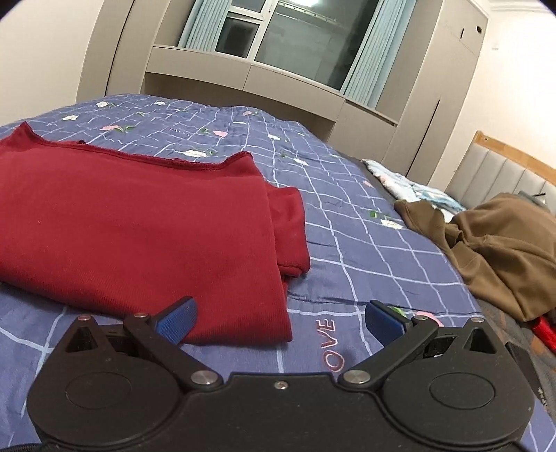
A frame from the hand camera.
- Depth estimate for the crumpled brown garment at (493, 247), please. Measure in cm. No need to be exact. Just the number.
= 47
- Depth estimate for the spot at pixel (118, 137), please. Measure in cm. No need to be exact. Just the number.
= 39
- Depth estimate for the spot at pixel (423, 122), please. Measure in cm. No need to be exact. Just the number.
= 173
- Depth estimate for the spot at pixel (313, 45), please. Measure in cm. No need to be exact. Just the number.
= 197
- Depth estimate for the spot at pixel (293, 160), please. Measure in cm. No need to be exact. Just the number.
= 58
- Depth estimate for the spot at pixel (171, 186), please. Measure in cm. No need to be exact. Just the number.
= 24
